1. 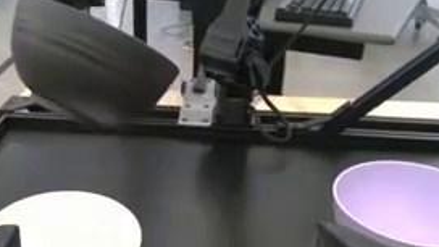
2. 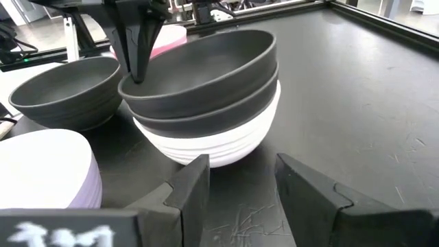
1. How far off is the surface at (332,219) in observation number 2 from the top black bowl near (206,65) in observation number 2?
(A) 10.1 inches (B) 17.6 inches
(A)
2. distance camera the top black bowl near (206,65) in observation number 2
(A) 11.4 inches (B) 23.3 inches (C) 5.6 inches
(A)
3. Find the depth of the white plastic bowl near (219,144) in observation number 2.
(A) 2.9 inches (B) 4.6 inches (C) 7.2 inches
(C)
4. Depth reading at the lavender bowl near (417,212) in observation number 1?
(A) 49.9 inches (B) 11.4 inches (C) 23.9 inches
(C)
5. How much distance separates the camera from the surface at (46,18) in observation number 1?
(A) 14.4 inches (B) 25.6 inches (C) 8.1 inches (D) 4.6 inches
(A)
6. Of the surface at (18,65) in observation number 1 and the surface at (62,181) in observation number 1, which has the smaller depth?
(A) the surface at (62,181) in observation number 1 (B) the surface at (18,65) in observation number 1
(B)
